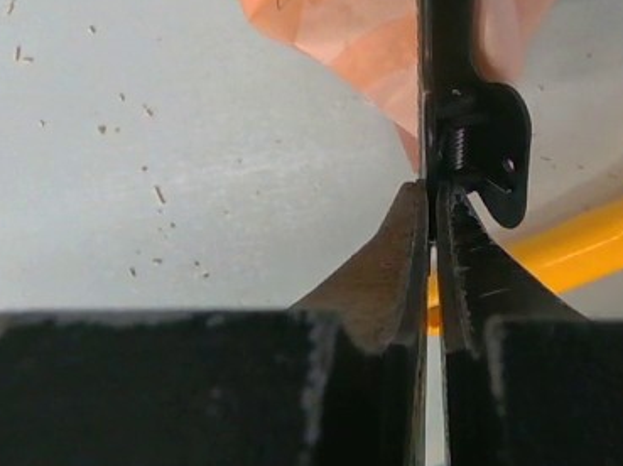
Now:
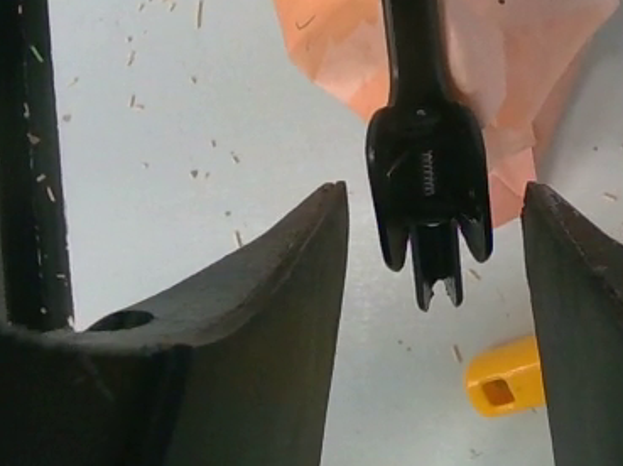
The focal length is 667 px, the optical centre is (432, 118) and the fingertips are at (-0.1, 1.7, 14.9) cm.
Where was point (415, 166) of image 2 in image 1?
[452, 142]
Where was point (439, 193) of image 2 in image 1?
[467, 167]
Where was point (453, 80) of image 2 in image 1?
[487, 61]
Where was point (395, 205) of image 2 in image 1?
[438, 176]
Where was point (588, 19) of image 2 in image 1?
out of view
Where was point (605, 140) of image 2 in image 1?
[526, 81]
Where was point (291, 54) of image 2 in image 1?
[253, 13]
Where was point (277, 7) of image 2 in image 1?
out of view
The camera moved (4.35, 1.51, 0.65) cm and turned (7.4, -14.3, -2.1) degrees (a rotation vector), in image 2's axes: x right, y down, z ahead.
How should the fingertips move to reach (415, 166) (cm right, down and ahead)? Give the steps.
In image 1: (452, 142)
Lens distortion: small
With the camera's turn undone = (452, 142) rotated by (-7.4, 14.3, 2.1) degrees = (623, 236)
Parallax in x = 623 - 415 = 208 px
Pixels from centre = 623 - 432 = 191 px
Depth = (focal length × move right - pixels from centre × move ahead) / parallax = (667 × 4.35 - 191 × 0.65) / 208 = (2901.45 - 124.15) / 208 = 2777.3 / 208 = 13.4 cm
Right of the camera = (x - centre x) × depth / focal length = (415 - 432) × 13.4 / 667 = -0.3 cm
Down from the camera = (y - centre y) × depth / focal length = (166 - 118) × 13.4 / 667 = 1.0 cm
From the fingertips = (right, down, depth) - fingertips = (-0.3, 1.0, 13.4) - (-0.1, 1.7, 14.9) = (-0.2, -0.7, -1.5) cm
Would the fingertips close on that exact spot? maybe
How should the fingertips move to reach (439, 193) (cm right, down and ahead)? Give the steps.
In image 1: (467, 167)
Lens distortion: small
With the camera's turn undone = (467, 167) rotated by (-7.4, 14.3, 2.1) degrees = (639, 264)
Parallax in x = 639 - 439 = 200 px
Pixels from centre = 639 - 432 = 207 px
Depth = (focal length × move right - pixels from centre × move ahead) / parallax = (667 × 4.35 - 207 × 0.65) / 200 = (2901.45 - 134.55) / 200 = 2766.9 / 200 = 13.8 cm
Right of the camera = (x - centre x) × depth / focal length = (439 - 432) × 13.8 / 667 = 0.1 cm
Down from the camera = (y - centre y) × depth / focal length = (193 - 118) × 13.8 / 667 = 1.6 cm
From the fingertips = (right, down, depth) - fingertips = (0.1, 1.6, 13.8) - (-0.1, 1.7, 14.9) = (0.2, -0.1, -1.1) cm
Would the fingertips close on that exact spot? yes
